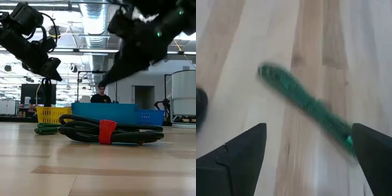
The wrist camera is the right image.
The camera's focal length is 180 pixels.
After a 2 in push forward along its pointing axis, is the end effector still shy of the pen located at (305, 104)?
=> yes
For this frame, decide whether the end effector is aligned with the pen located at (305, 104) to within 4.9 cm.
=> yes
